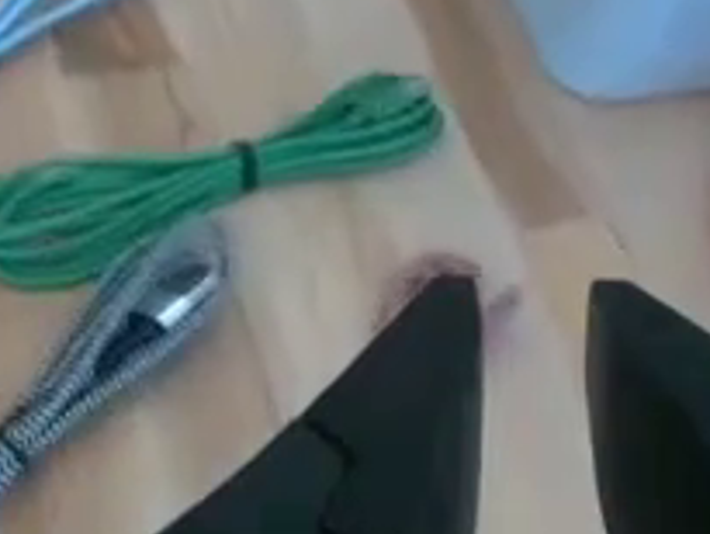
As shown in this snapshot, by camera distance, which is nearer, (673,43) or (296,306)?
(296,306)

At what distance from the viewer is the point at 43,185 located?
33.0cm

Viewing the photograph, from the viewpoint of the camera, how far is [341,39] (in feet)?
1.339

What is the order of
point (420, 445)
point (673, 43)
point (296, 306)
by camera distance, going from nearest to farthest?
point (420, 445) → point (296, 306) → point (673, 43)

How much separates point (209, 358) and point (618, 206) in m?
0.159

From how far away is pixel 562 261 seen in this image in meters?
0.383

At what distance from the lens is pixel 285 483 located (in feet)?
0.227

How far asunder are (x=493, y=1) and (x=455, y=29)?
2.6 centimetres

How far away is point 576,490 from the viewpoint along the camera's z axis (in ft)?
1.115

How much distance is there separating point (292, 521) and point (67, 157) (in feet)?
0.937

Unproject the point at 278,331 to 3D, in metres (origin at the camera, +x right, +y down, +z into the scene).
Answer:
(-0.022, 0.018, 0.341)

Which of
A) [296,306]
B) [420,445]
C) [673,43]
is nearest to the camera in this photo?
[420,445]

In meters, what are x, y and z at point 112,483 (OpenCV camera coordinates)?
(-0.062, 0.055, 0.306)

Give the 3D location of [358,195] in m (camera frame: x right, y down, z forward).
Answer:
(0.002, -0.024, 0.374)

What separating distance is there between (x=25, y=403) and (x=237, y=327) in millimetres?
66

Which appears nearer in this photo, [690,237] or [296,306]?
[296,306]

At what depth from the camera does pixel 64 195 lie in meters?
0.332

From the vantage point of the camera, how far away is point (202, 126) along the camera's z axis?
37.2cm

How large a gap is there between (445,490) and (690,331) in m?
0.032

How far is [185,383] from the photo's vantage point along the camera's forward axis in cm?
32.5

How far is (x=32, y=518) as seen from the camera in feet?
0.971

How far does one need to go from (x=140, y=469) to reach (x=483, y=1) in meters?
0.230

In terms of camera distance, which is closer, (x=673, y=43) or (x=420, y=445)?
(x=420, y=445)
